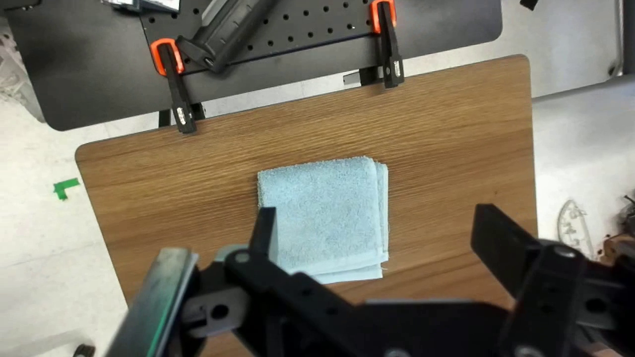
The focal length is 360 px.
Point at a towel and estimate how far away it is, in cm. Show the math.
Pixel: (327, 218)
Edge pixels: (320, 161), (333, 282)
Size in the image = sqrt((333 - 320)**2 + (282 - 161)**2) = 122 px
Real size ~ 18.1 cm
Distance from the camera = focal length * real size / size in the image = 360 * 18.1 / 122 = 53.4 cm
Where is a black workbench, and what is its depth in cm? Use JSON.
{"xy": [297, 65], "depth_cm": 46.6}
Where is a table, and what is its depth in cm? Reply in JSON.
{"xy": [446, 148], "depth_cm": 52.6}
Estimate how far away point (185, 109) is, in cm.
43.3
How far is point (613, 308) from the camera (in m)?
0.11
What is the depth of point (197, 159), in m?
0.48
